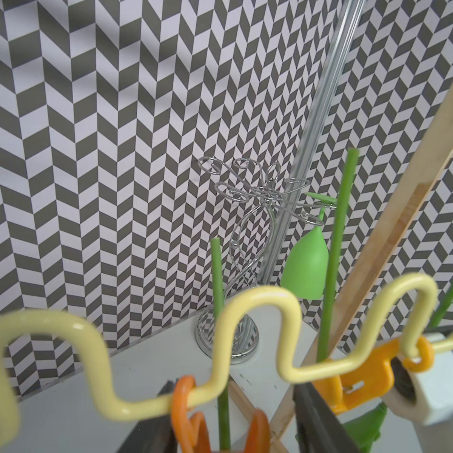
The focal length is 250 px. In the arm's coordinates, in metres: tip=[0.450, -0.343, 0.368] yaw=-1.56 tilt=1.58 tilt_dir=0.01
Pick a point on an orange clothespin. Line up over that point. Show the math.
Orange clothespin: at (189, 425)
Spot straight below the gripper: (224, 389)
Offset right in the picture ≈ -0.012 m
Offset up in the picture ≈ -0.020 m
Picture right, in the arm's axes = (cos(yaw), sin(yaw)) = (cos(-1.56), sin(-1.56)) = (0.011, -1.000)
Picture up, in the arm's axes = (-sin(yaw), cos(yaw)) = (1.000, 0.011)
Move = offset right · picture right + offset up · picture up = -0.012 · (0.011, -1.000) + (-0.020) · (1.000, 0.011) = (-0.020, 0.012) m
Goal = tip + move = (0.450, -0.343) + (-0.020, 0.012) = (0.430, -0.331) m
Length of the move = √((-0.020)² + 0.012²) = 0.023 m
Already lined up (within 0.02 m)? 0.023 ≥ 0.02, so no
